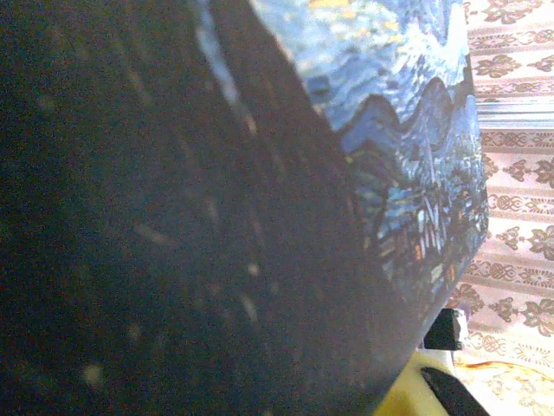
distance camera to point (527,81) - 0.622 m
distance camera to point (505,266) - 0.658 m
distance camera to point (446,379) - 0.061 m
